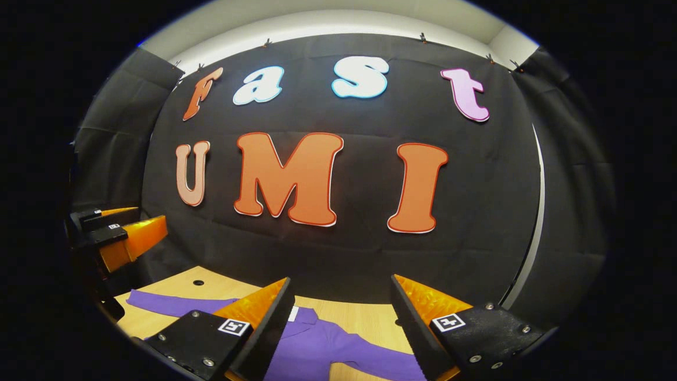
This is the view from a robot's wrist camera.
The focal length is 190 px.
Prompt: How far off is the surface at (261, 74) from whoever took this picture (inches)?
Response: It's roughly 22.3 inches from the lens.

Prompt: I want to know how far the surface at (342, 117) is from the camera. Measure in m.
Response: About 0.535 metres.

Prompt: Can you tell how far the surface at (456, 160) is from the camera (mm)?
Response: The surface at (456, 160) sits about 503 millimetres away.

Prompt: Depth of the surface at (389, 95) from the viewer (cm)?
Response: Depth: 50.9 centimetres.

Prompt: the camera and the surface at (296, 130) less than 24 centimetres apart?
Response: No.

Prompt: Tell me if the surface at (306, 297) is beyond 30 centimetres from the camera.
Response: Yes.

